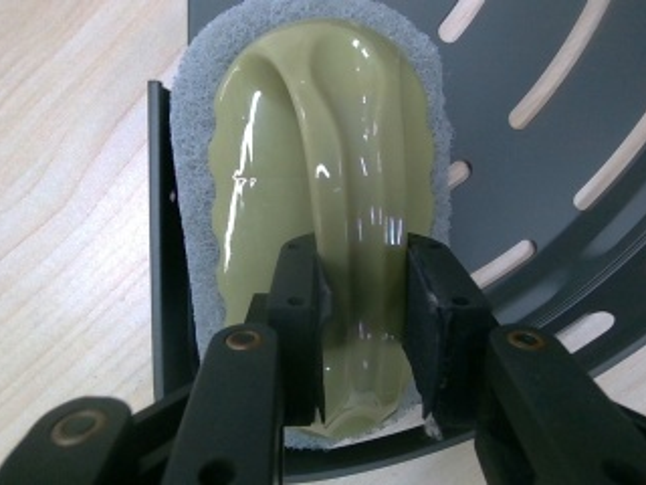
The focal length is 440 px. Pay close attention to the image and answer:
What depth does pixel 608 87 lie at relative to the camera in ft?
0.527

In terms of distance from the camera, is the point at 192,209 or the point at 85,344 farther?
the point at 85,344

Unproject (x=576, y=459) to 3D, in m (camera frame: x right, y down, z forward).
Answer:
(0.028, 0.024, 0.049)

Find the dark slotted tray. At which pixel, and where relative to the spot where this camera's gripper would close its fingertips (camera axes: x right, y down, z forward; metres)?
[598,122], offset (0.094, -0.052, 0.049)

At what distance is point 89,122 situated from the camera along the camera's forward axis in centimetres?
15.5

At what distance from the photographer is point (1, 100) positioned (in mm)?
152

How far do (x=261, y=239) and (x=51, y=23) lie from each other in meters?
0.116

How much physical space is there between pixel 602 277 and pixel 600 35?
9.0 cm

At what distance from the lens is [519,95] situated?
0.160 m

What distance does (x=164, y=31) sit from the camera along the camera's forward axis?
0.150 meters

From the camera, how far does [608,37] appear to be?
15.7 centimetres

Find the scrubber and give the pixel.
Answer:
(326,180)

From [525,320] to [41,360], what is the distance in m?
0.193

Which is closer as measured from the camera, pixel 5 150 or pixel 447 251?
pixel 447 251

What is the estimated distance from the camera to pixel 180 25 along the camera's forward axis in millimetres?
150

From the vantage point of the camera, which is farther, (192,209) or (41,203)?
(41,203)

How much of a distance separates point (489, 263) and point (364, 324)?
0.094 meters

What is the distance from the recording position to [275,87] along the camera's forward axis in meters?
0.096

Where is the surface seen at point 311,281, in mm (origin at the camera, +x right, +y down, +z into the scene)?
(-2, 7, 81)
